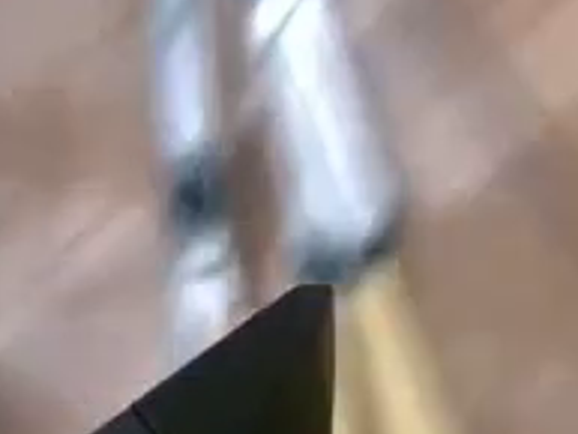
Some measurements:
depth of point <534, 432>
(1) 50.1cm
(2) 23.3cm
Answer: (2) 23.3cm
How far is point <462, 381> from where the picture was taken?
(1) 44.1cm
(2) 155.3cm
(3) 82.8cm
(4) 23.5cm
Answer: (4) 23.5cm
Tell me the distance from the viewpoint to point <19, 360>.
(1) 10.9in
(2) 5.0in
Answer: (1) 10.9in
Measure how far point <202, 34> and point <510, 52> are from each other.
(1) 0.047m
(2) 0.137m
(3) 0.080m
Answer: (3) 0.080m
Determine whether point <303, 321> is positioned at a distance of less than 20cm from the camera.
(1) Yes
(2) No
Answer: (1) Yes
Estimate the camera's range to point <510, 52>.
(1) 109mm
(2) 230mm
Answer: (2) 230mm
